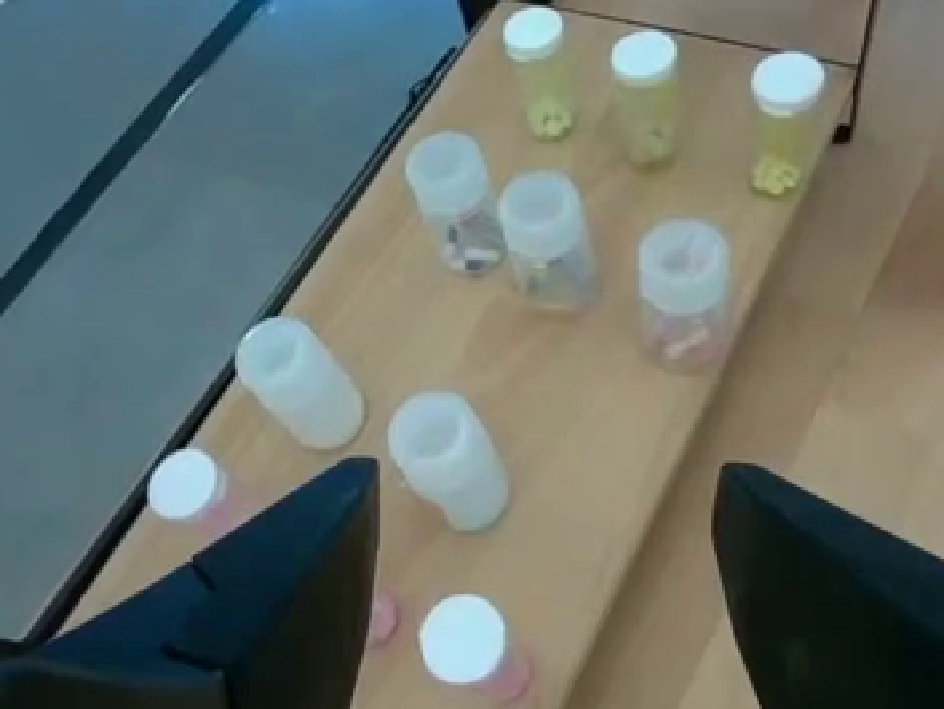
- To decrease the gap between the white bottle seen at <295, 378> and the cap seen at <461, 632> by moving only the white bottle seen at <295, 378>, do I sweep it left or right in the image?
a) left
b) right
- b
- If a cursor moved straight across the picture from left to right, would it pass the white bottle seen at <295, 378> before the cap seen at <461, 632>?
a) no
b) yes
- b
